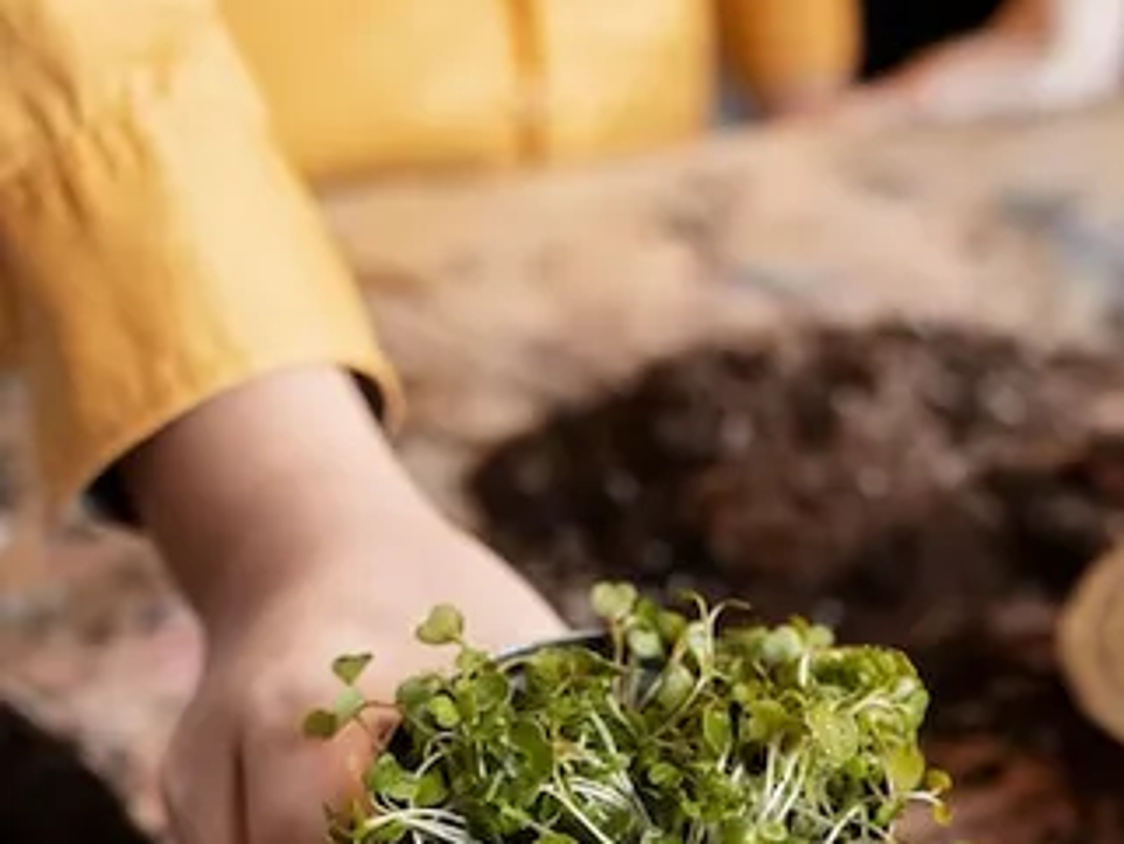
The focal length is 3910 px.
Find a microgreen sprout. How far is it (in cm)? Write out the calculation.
Position in the image: (649, 789)
Edge pixels: (306, 726), (943, 796)
Size in the image = √((943 - 306)² + (796 - 726)²) = 641 px
Real size ≈ 11.1 cm
Depth = focal length × real size / size in the image = 3910 × 11.1 / 641 = 67.7 cm
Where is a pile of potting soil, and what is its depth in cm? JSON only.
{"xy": [891, 527], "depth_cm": 98.1}
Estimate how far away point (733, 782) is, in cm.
66.8
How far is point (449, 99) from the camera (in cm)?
118.6
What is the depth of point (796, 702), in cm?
68.2
